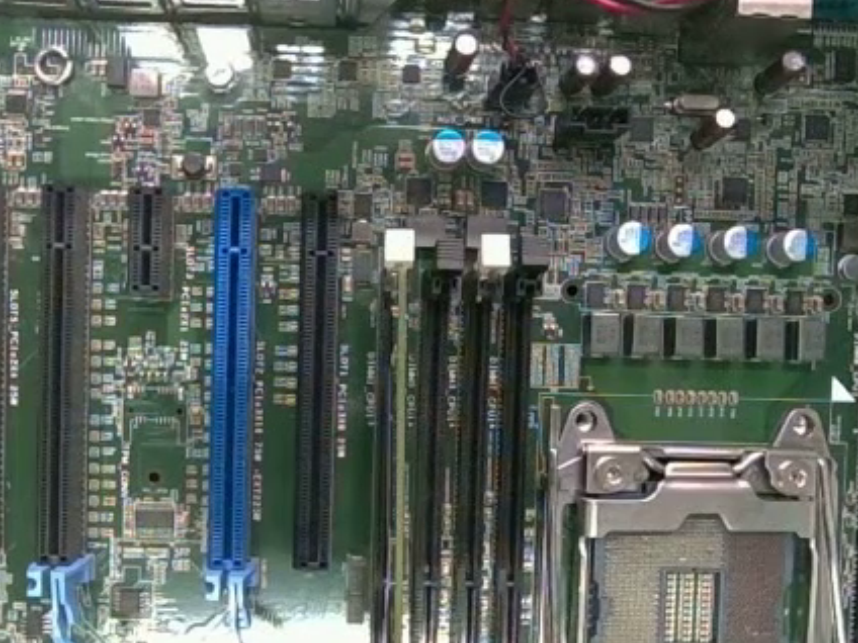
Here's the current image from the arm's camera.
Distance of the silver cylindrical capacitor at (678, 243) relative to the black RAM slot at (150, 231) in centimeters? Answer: 13.0 cm
